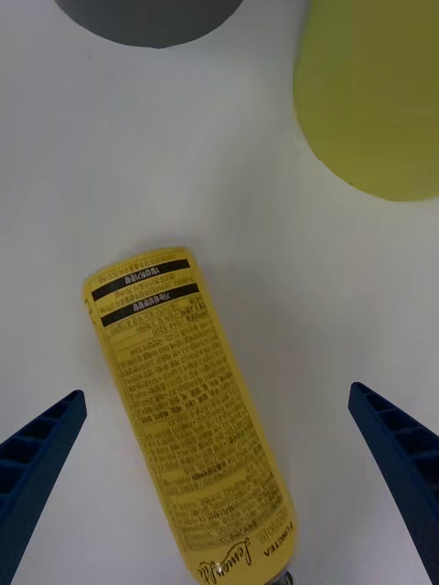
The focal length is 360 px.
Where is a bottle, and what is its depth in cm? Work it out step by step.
Pixel: (182, 410)
Endpoints: (140, 448), (251, 403)
Apparent span = sqrt((251 - 140)**2 + (448 - 403)**2) = 120 px
True span ~ 5.9 cm
Depth = focal length * true span / apparent span = 360 * 5.9 / 120 = 17.7 cm
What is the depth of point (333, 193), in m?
0.246
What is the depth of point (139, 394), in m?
0.168
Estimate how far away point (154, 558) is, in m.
0.211
